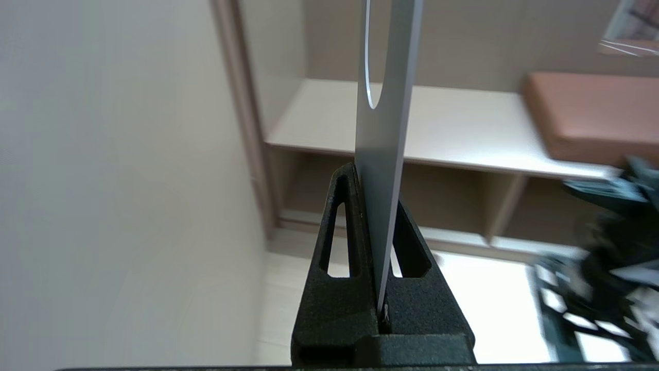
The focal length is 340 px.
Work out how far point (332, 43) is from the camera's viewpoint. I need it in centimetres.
118.9 centimetres

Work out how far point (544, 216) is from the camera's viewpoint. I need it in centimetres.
120.1 centimetres

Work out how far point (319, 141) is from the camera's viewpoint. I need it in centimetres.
102.7 centimetres

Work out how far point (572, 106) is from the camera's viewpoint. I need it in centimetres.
95.3 centimetres

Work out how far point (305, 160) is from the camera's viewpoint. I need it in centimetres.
140.0 centimetres

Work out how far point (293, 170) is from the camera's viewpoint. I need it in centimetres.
126.2 centimetres

